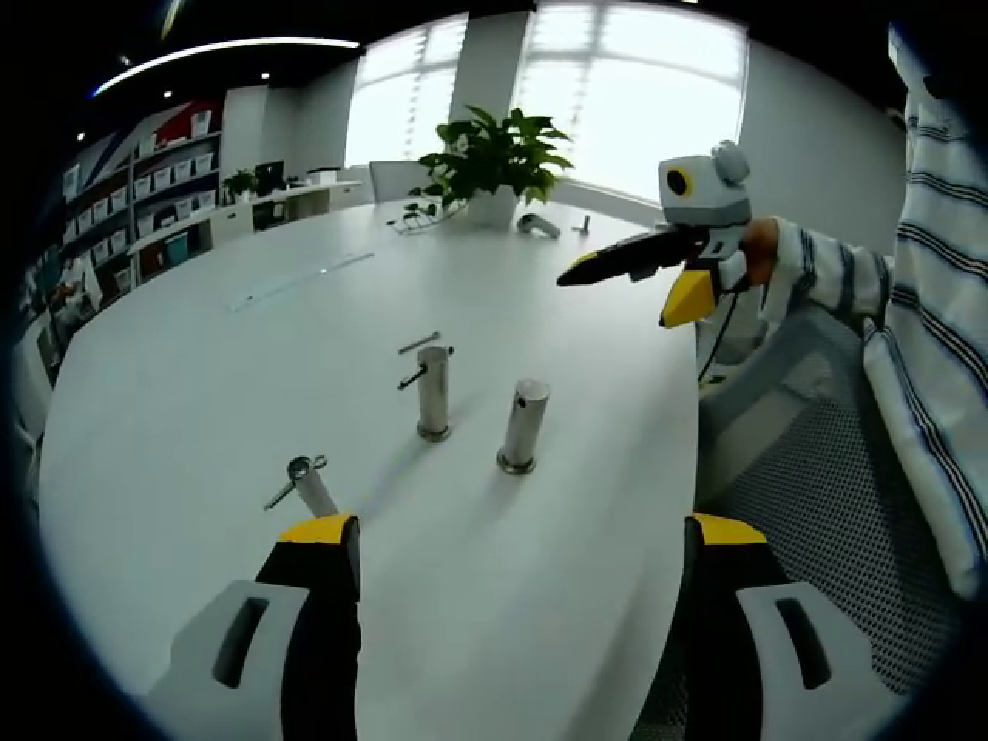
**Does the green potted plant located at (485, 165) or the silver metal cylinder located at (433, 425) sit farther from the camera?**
The green potted plant is further away.

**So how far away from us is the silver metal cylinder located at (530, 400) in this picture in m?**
It's roughly 0.175 metres from the lens.

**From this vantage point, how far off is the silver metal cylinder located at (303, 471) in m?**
That's 0.113 metres.

